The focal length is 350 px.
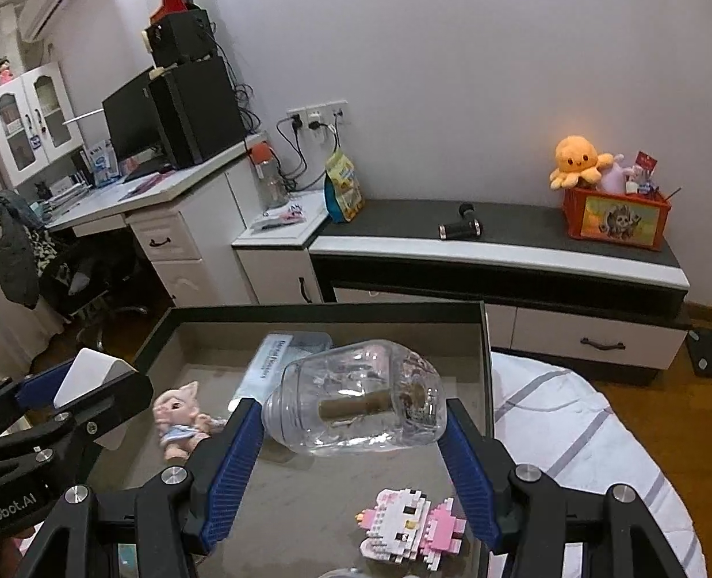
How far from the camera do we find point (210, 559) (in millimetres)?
166

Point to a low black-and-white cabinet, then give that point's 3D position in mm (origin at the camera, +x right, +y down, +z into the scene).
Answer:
(498,268), at (380, -60, 892)

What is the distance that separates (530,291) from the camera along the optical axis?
0.90m

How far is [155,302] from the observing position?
182.2 centimetres

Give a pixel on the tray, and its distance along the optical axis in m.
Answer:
(486, 382), 0.194 m

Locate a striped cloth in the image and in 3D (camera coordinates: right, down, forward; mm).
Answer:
[585,440], at (157, 99, 187)

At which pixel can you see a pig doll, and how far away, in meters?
(176, 416), 0.225 meters

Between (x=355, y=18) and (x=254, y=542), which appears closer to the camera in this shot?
(x=254, y=542)

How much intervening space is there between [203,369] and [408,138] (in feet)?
3.52

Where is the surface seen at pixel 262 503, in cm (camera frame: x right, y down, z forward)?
(-6.2, 14.2, 19.9)

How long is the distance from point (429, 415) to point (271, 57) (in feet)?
4.55

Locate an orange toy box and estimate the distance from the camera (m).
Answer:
[613, 215], 0.812 m

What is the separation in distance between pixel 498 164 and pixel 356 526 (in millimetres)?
1163

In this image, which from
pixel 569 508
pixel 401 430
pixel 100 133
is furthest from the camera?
pixel 100 133

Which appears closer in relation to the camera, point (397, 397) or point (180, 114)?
point (397, 397)

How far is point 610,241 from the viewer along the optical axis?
859 mm

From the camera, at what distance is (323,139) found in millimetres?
1236

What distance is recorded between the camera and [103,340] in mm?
1585

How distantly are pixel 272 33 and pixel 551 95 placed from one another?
97.5cm

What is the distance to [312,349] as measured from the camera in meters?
0.27

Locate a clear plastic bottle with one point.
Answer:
(355, 396)

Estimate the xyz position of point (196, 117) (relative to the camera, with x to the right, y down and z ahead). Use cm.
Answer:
(-54.2, -60.4, 103.4)

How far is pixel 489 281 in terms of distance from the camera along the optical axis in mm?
938
